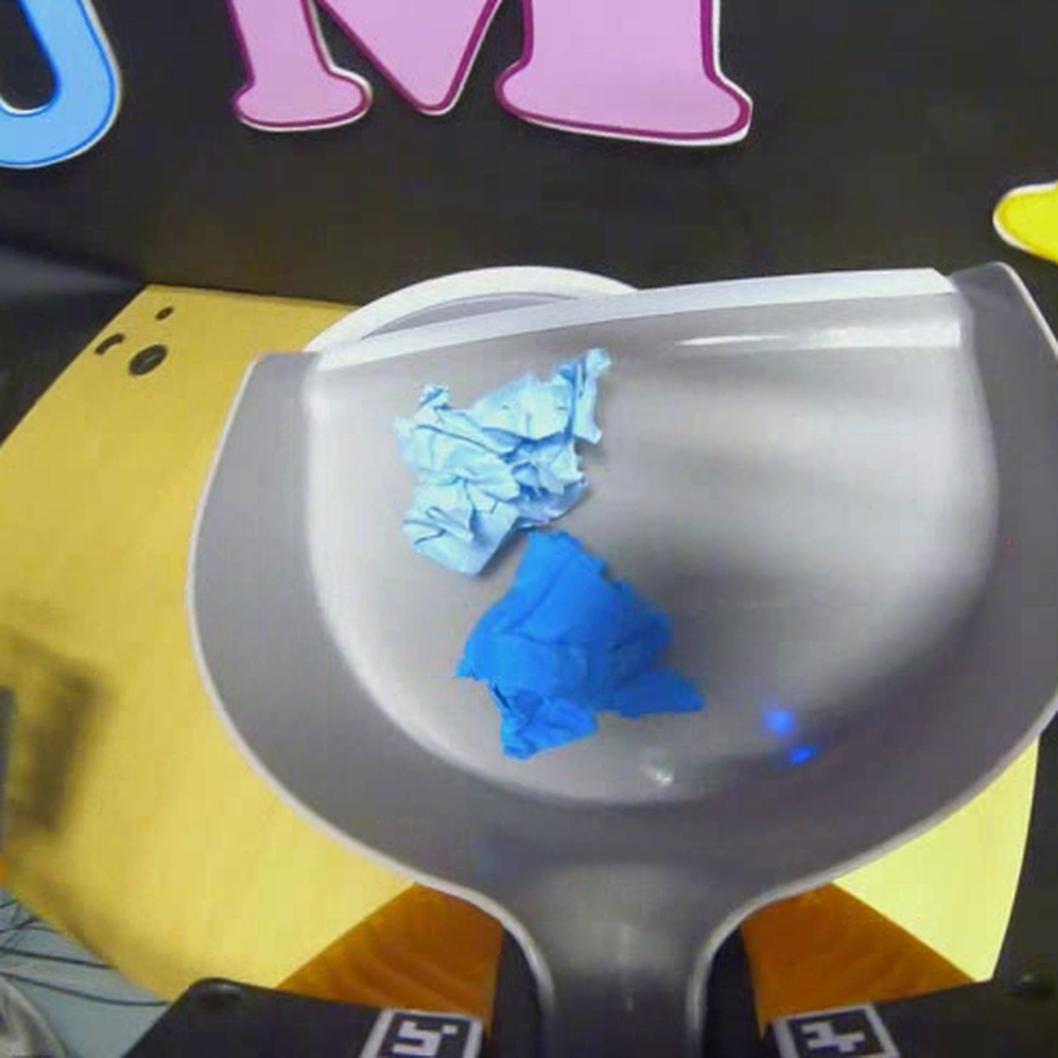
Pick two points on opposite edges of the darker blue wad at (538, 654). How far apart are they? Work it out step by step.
Physical size ~ 4.6 cm
Endpoints: (477, 681), (650, 606)
Size in pixels = sqrt((650 - 477)**2 + (681 - 606)**2) = 189 px
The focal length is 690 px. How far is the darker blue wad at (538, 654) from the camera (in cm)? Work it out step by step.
Depth = focal length * physical size / size in pixels = 690 * 4.6 / 189 = 16.8 cm
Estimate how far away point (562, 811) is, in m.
0.14
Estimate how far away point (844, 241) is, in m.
0.24
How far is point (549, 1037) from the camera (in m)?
0.07
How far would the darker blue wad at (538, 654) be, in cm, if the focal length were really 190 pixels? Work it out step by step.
Depth = focal length * physical size / size in pixels = 190 * 4.6 / 189 = 4.6 cm
